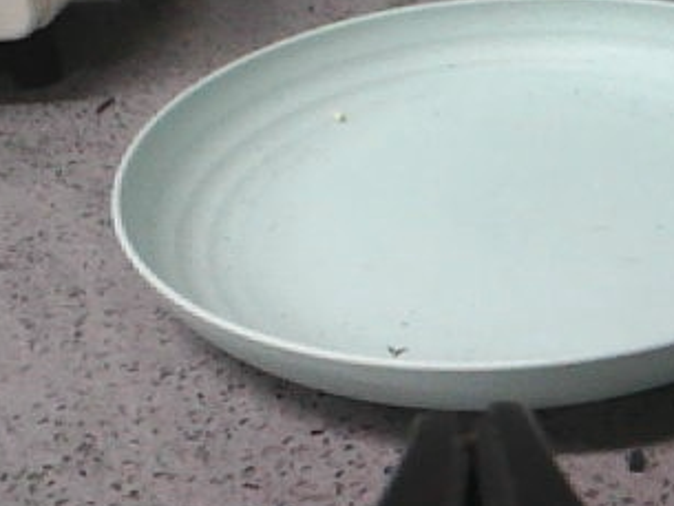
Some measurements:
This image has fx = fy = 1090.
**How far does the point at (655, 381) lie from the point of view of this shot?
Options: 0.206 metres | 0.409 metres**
0.206 metres

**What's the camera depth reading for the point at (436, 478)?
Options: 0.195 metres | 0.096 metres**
0.096 metres

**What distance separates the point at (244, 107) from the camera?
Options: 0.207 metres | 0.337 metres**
0.337 metres

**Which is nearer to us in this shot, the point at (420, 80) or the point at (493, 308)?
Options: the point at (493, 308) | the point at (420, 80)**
the point at (493, 308)

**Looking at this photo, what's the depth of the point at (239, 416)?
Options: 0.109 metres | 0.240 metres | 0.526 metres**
0.240 metres

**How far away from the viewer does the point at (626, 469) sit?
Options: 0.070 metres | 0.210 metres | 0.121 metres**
0.210 metres

